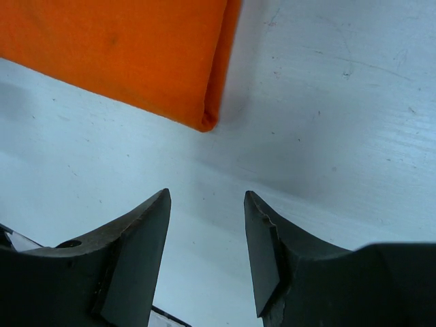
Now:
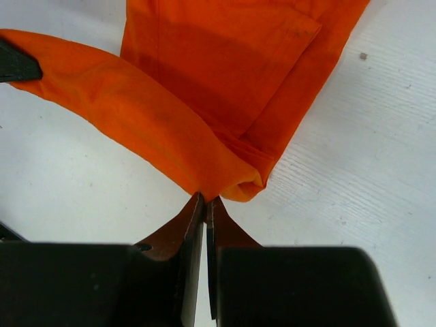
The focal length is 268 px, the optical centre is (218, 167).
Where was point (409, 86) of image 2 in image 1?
out of view
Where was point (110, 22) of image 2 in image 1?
out of view
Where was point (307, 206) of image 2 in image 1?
out of view
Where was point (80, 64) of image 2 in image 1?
out of view
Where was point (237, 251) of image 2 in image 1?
on the gripper
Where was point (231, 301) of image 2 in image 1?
on the gripper
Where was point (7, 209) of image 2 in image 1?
out of view
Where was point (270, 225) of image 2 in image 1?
[277, 44]
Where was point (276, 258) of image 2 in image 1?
on the gripper
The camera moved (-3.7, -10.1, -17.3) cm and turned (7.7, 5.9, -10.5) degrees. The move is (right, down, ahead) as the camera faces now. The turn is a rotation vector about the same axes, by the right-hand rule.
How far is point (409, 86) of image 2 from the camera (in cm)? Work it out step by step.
Match in image 1: out of view, so can't triangulate
Estimated depth ≈ 21.6 cm
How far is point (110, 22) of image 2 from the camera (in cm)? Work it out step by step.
Match in image 1: out of view, so can't triangulate
Estimated depth ≈ 30.3 cm
